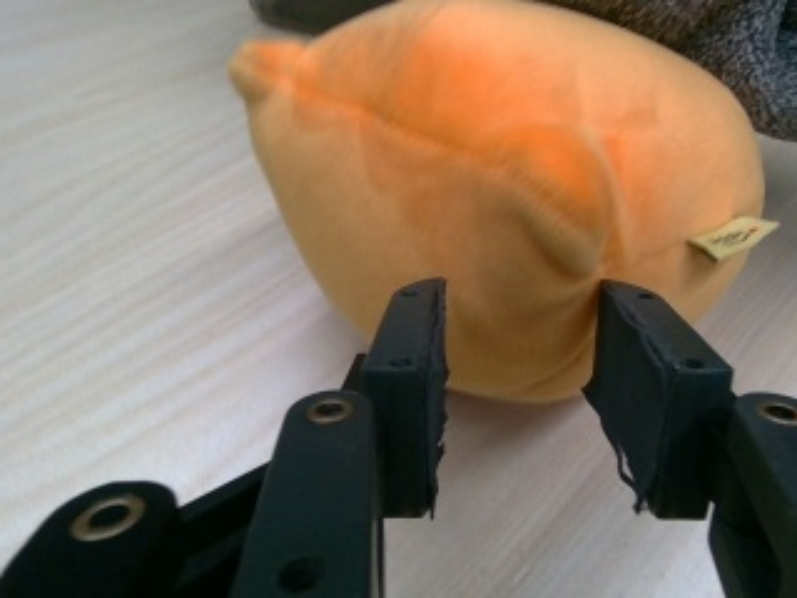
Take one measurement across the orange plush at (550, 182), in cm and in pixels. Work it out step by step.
True span ≈ 12.1 cm
Opposite edges: (299, 249), (751, 129)
Apparent span = sqrt((751 - 299)^2 + (249 - 129)^2) = 468 px
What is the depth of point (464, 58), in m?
0.115
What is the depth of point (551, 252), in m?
0.101
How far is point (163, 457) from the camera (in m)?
0.157
